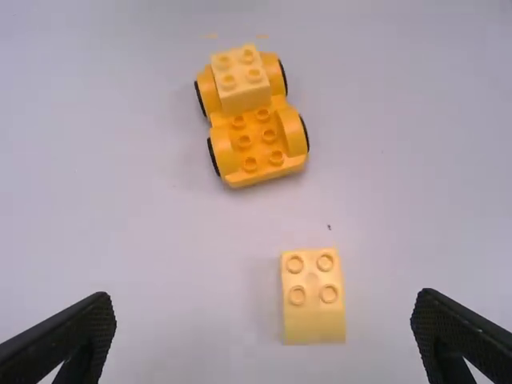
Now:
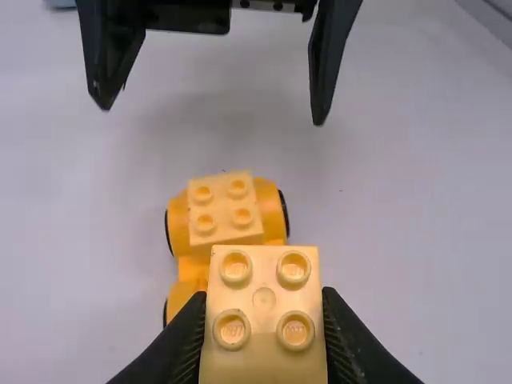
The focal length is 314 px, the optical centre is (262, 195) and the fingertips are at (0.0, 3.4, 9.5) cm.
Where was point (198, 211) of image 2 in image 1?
[221, 74]
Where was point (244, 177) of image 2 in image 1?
[251, 47]
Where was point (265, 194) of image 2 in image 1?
[268, 62]
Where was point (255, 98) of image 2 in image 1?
out of view
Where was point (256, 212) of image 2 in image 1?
[263, 72]
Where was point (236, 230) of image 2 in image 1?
[250, 83]
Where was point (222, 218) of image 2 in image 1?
[240, 76]
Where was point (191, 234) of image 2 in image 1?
[219, 91]
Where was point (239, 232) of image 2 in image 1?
[252, 85]
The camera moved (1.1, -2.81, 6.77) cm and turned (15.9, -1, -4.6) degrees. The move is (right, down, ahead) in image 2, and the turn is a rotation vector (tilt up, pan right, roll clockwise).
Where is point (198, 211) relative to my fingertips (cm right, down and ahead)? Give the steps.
In image 1: (221, 74)
Lens distortion: small
With the camera's turn undone = (221, 74) rotated by (-15.9, 1, 4.6) degrees = (235, 164)
Disparity in y = 164 − 211 = -47 px
Pixels from centre = 164 − 195 = -31 px
Depth = (focal length × move down − pixels from centre × move ahead) / disparity = (314 × (-2.81) − (-31) × 6.77) / (-47) = (-882.34 − (-209.87)) / (-47) = -672.47 / (-47) = 14.3 cm
Right of the camera = (x − centre x) × depth / focal length = (198 − 262) × 14.3 / 314 = -2.9 cm
Down from the camera = (y − centre y) × depth / focal length = (211 − 195) × 14.3 / 314 = 0.7 cm
Offset = (right, down, depth) − fingertips = (-2.9, 0.7, 14.3) − (0.0, 3.4, 9.5) = (-2.9, -2.7, 4.8) cm
Is that point where the fingertips would close? no
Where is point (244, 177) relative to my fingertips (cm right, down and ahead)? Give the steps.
In image 1: (251, 47)
Lens distortion: small
With the camera's turn undone = (251, 47) rotated by (-15.9, 1, 4.6) degrees = (265, 143)
Disparity in y = 143 − 177 = -34 px
Pixels from centre = 143 − 195 = -52 px
Depth = (focal length × move down − pixels from centre × move ahead) / disparity = (314 × (-2.81) − (-52) × 6.77) / (-34) = (-882.34 − (-352.04)) / (-34) = -530.3 / (-34) = 15.6 cm
Right of the camera = (x − centre x) × depth / focal length = (244 − 262) × 15.6 / 314 = -0.9 cm
Down from the camera = (y − centre y) × depth / focal length = (177 − 195) × 15.6 / 314 = -0.9 cm
Offset = (right, down, depth) − fingertips = (-0.9, -0.9, 15.6) − (0.0, 3.4, 9.5) = (-0.9, -4.3, 6.1) cm
Is that point where the fingertips would close? no
